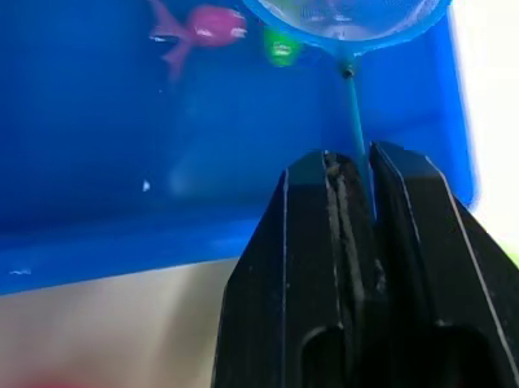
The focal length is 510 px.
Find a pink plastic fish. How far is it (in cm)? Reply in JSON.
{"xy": [212, 26], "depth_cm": 21.0}
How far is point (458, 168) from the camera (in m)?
0.202
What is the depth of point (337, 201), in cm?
7.3
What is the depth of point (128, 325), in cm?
18.5
